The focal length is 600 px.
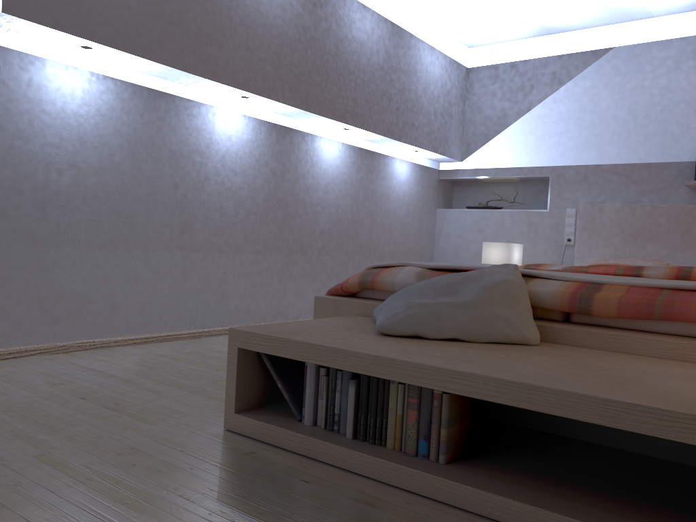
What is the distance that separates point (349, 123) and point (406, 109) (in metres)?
0.74

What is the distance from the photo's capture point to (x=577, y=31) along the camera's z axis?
4788 mm

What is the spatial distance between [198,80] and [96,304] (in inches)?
48.7

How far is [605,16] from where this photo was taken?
4.49 meters

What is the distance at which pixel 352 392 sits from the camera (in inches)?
62.7

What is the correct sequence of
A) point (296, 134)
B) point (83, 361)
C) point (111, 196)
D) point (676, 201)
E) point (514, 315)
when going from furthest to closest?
1. point (676, 201)
2. point (296, 134)
3. point (111, 196)
4. point (83, 361)
5. point (514, 315)

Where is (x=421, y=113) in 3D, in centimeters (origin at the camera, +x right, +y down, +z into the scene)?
(58, -117, 477)

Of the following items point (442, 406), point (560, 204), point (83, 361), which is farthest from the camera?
point (560, 204)

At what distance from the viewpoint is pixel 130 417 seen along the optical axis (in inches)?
73.2

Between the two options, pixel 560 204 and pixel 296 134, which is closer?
pixel 296 134

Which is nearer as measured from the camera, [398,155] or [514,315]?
[514,315]

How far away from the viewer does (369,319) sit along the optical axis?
2.20m

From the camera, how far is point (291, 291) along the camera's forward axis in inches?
158

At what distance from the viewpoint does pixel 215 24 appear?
309 centimetres

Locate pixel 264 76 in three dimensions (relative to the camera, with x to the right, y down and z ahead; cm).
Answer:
(-47, -104, 339)

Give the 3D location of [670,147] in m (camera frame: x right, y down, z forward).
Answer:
(2.34, -0.83, 4.38)

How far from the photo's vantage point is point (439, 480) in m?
1.36

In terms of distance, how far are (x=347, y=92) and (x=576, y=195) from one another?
6.75 ft

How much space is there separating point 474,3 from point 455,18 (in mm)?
320

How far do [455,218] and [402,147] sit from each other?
3.21 ft

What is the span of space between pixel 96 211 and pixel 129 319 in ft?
1.86

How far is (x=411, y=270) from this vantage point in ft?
7.66

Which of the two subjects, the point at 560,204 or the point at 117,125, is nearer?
the point at 117,125
